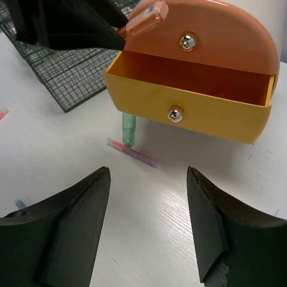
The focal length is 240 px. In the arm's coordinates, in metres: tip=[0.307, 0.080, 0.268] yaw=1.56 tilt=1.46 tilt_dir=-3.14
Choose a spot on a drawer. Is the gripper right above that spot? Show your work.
Drawer: pixel (194, 107)
Spot straight below the gripper: (170, 246)
Offset right in the picture ≈ 0.042 m
Offset up in the picture ≈ 0.142 m
Picture right, in the arm's axes = (cos(yaw), sin(yaw)) = (cos(1.56), sin(1.56)) = (0.011, 1.000)
Picture up, in the arm's axes = (-sin(yaw), cos(yaw)) = (-1.000, 0.011)
Move = offset right * picture right + offset up * picture up = 0.042 * (0.011, 1.000) + 0.142 * (-1.000, 0.011) = (-0.142, 0.044) m
Goal = tip + move = (0.307, 0.080) + (-0.142, 0.044) = (0.165, 0.124) m
Distance to move = sqrt((-0.142)^2 + 0.044^2) = 0.149 m
Lined up (within 0.02 m)? 0.149 >= 0.02, so no
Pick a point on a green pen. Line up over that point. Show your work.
Green pen: pixel (128, 128)
Spot straight below the gripper: (170, 246)
Offset right in the picture ≈ -0.077 m
Offset up in the picture ≈ 0.220 m
Picture right, in the arm's axes = (cos(yaw), sin(yaw)) = (cos(1.56), sin(1.56)) = (0.011, 1.000)
Picture up, in the arm's axes = (-sin(yaw), cos(yaw)) = (-1.000, 0.011)
Move = offset right * picture right + offset up * picture up = -0.077 * (0.011, 1.000) + 0.220 * (-1.000, 0.011) = (-0.221, -0.075) m
Goal = tip + move = (0.307, 0.080) + (-0.221, -0.075) = (0.086, 0.005) m
Distance to move = sqrt((-0.221)^2 + (-0.075)^2) = 0.233 m
Lined up already (within 0.02 m)? 0.233 >= 0.02, so no
